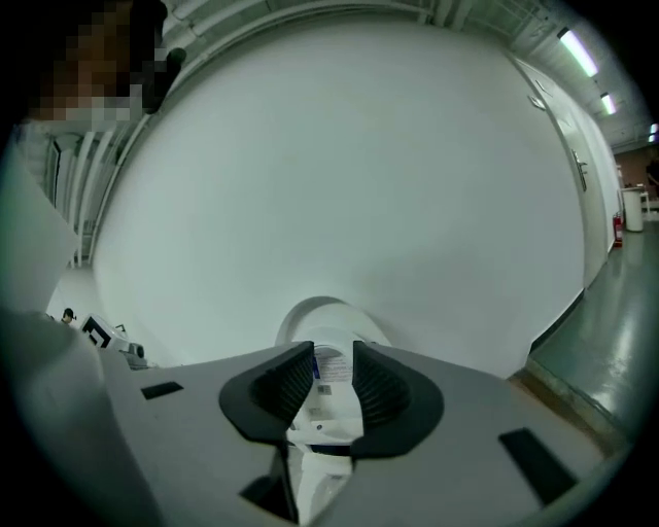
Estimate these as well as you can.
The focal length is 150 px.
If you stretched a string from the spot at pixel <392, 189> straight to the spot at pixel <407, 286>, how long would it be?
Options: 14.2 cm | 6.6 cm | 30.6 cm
30.6 cm
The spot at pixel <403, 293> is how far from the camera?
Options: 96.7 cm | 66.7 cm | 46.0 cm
46.0 cm
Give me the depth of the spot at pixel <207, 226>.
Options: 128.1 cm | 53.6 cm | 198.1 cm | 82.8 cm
53.6 cm
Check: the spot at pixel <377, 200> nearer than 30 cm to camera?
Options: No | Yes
No
